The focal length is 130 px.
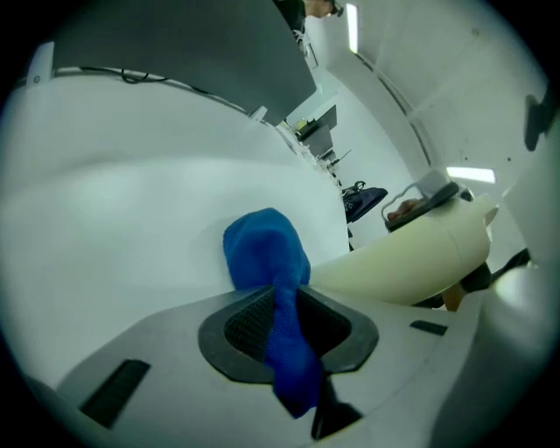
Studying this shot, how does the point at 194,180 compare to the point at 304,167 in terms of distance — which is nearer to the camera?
the point at 194,180

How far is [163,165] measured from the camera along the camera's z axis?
0.097m

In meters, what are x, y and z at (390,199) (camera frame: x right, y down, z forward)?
(2.884, -0.621, 2.901)

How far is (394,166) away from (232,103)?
3886 mm

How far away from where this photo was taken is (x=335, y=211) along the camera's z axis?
634mm

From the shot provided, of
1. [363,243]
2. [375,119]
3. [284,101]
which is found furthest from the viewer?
[363,243]

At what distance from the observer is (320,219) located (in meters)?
0.388

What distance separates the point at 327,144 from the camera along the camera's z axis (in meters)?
1.177

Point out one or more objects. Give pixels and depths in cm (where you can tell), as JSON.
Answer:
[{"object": "cream drink container", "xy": [411, 262]}, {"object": "blue cloth", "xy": [267, 249], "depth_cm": 10.5}]

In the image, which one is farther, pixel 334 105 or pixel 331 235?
pixel 334 105

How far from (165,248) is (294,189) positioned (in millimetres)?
300

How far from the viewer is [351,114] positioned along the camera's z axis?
7.934ft

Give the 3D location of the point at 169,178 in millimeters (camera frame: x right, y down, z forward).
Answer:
(-106, -42, 99)

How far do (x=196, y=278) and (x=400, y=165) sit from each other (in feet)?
13.633

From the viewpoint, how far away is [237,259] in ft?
0.345

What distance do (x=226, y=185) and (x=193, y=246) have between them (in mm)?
89

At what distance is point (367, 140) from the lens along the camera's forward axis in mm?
2554

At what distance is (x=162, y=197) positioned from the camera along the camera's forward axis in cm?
8.8
